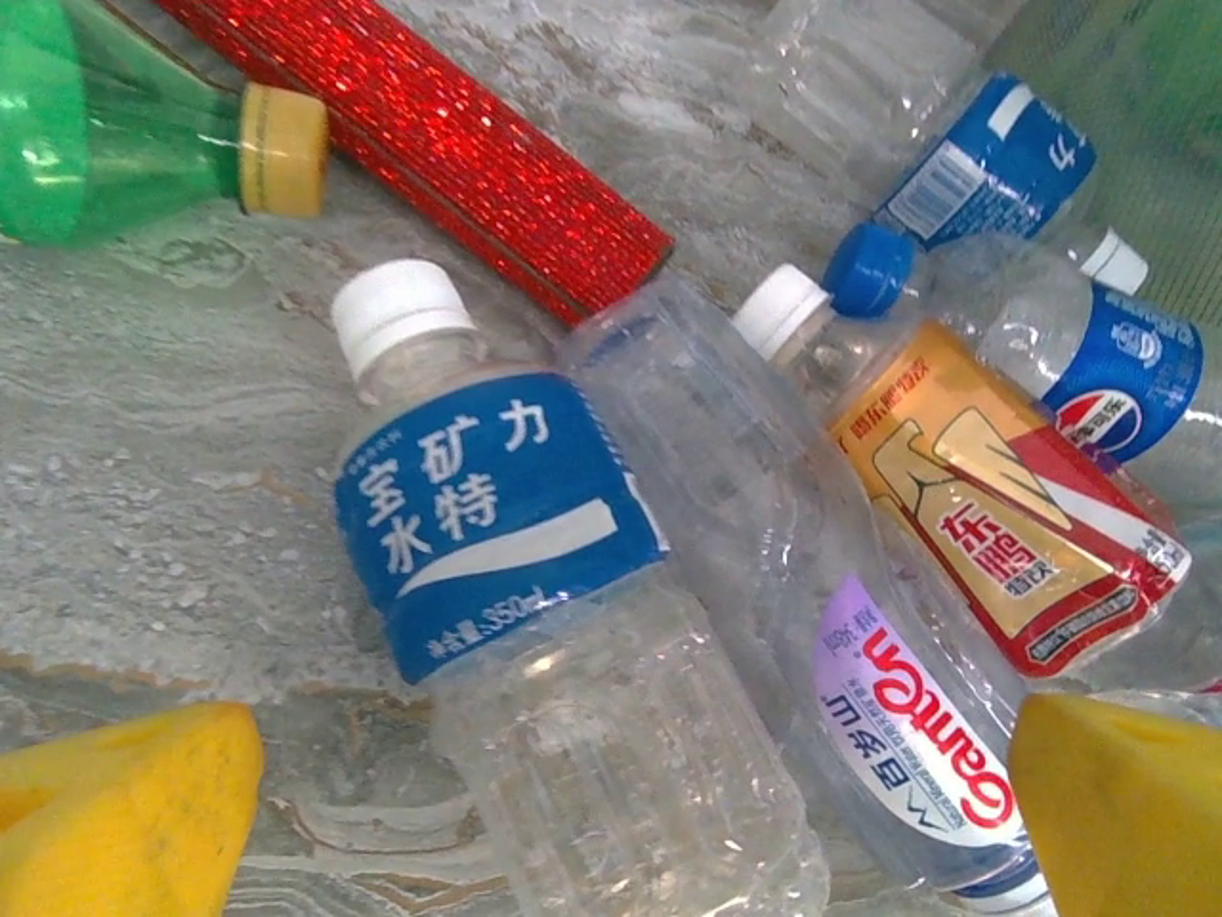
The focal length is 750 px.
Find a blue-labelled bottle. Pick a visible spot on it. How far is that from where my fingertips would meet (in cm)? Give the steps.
Where the fingertips would meet: at (630, 741), depth ≈ 9.3 cm
Blue-labelled bottle: at (604, 736), depth ≈ 13.4 cm
Forward = object depth − fingertip depth = 13.4 − 9.3 = 4.1 cm
Right of the fingertips ≈ -0.4 cm
Down from the fingertips ≈ 1.5 cm
Straight-line distance = √(forward² + right² + down²) = √(4.1² + (-0.4)² + 1.5²) = 4.4 cm
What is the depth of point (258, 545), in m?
0.182
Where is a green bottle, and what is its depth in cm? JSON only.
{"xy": [117, 138], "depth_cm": 16.2}
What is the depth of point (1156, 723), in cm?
7.9
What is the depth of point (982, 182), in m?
0.247
